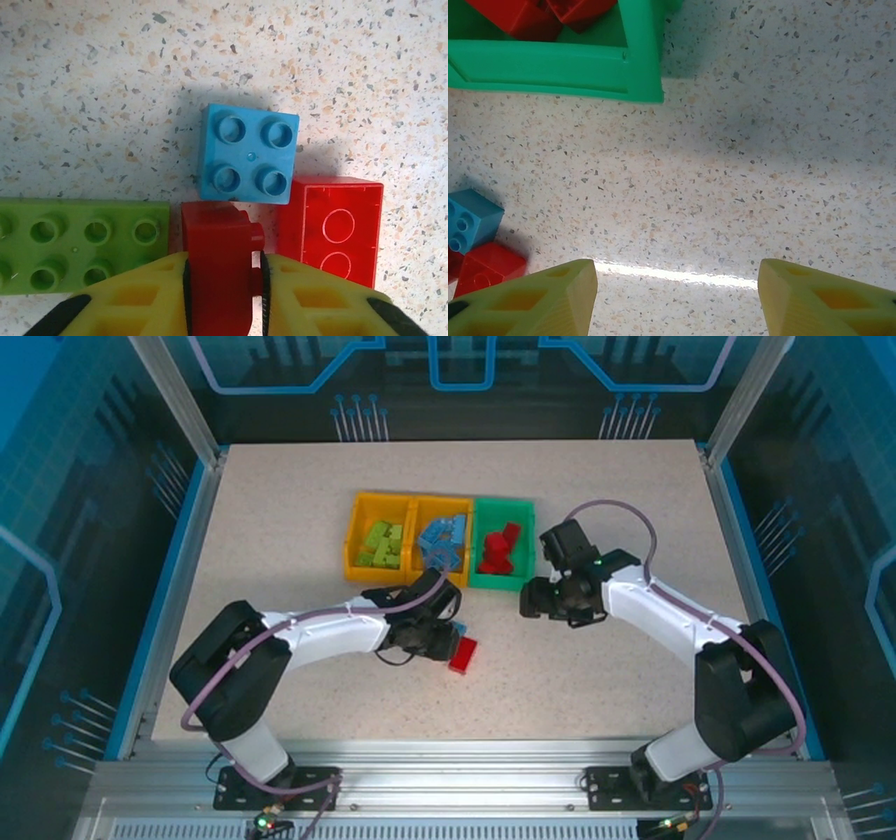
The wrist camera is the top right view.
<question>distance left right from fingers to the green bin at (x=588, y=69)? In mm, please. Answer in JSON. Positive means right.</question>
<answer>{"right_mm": -40}</answer>
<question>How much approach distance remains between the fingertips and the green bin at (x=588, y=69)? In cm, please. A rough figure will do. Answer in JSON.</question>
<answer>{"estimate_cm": 6}</answer>
